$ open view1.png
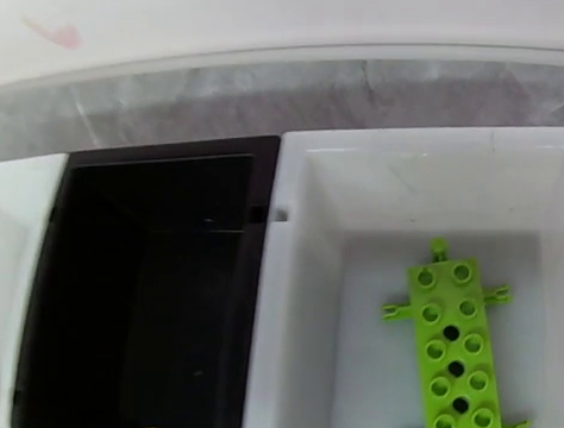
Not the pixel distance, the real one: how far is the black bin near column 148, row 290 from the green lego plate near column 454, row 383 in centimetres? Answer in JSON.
{"value_cm": 17.4}
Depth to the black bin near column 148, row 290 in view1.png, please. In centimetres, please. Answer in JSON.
{"value_cm": 27.9}
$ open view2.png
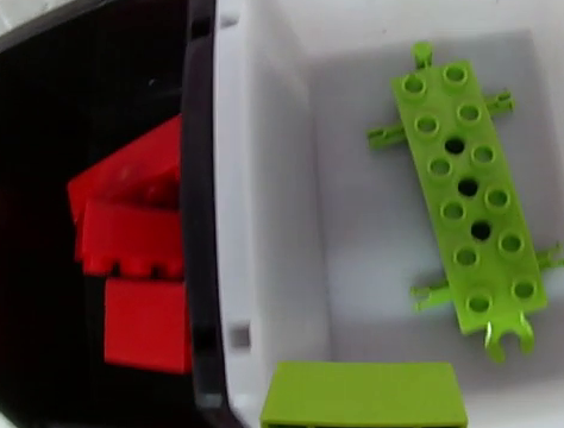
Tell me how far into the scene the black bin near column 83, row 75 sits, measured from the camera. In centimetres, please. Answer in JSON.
{"value_cm": 20.3}
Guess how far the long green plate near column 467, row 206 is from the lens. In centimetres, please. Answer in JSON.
{"value_cm": 16.3}
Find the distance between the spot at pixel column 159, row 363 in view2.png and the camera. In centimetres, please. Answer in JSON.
{"value_cm": 17.5}
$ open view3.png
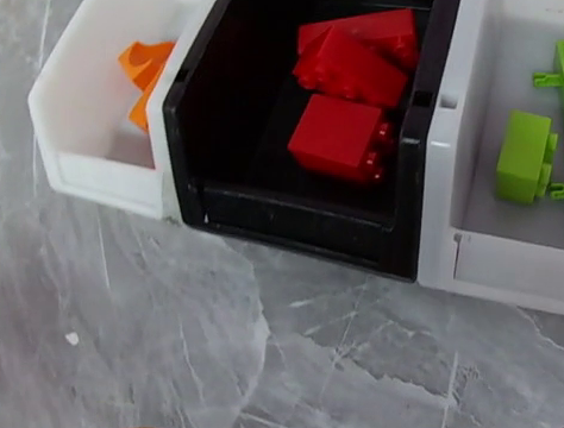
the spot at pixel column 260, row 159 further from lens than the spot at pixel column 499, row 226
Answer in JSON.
{"value": true}
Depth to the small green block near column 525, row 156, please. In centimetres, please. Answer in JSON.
{"value_cm": 19.5}
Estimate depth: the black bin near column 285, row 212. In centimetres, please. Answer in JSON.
{"value_cm": 21.8}
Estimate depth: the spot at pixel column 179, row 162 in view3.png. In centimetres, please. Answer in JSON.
{"value_cm": 23.2}
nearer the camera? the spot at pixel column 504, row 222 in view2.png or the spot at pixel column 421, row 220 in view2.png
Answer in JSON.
{"value": "spot at pixel column 504, row 222 in view2.png"}
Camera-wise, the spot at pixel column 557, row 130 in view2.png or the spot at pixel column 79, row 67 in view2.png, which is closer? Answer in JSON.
{"value": "spot at pixel column 557, row 130 in view2.png"}
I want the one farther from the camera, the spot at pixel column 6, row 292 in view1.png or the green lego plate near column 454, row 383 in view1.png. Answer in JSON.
{"value": "spot at pixel column 6, row 292 in view1.png"}
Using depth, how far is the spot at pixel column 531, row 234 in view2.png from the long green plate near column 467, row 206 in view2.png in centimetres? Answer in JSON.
{"value_cm": 3.3}
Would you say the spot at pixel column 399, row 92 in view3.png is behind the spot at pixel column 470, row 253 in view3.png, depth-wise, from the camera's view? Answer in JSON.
{"value": true}
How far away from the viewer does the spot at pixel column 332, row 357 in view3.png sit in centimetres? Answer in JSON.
{"value_cm": 23.2}
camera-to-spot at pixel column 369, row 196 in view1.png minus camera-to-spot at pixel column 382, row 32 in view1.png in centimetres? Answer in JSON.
{"value_cm": -9.9}
